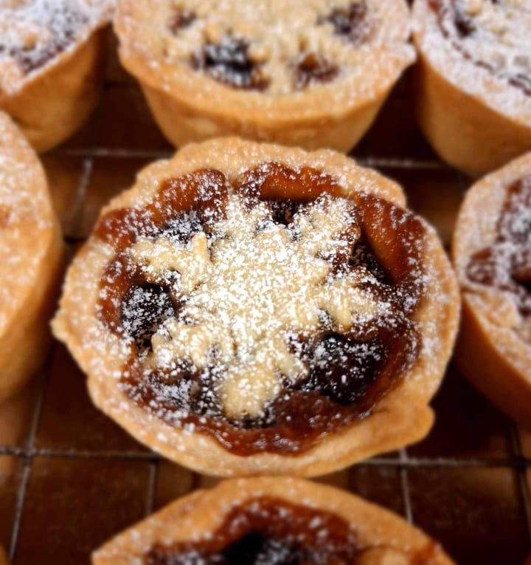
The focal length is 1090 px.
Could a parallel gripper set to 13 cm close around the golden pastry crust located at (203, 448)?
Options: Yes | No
Yes
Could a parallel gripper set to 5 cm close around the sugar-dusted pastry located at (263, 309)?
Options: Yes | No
No
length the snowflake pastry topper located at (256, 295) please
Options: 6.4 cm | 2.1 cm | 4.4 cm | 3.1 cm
4.4 cm
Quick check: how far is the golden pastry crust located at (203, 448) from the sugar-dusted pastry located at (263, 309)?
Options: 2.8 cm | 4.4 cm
2.8 cm
